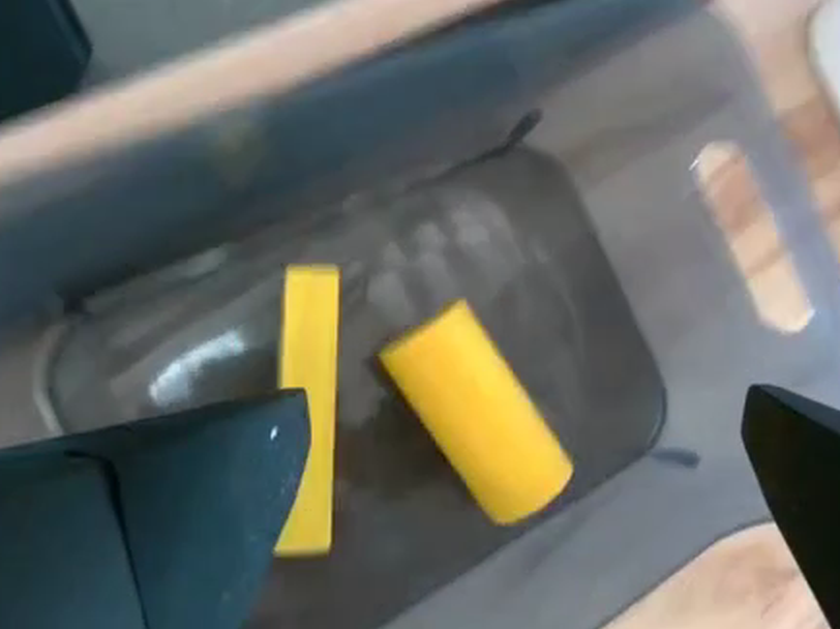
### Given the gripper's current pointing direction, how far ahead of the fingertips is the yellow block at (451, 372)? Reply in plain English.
The fingertips would come level with the yellow block at (451, 372) after a forward move of 6 centimetres.

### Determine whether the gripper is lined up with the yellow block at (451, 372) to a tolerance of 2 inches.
Yes.

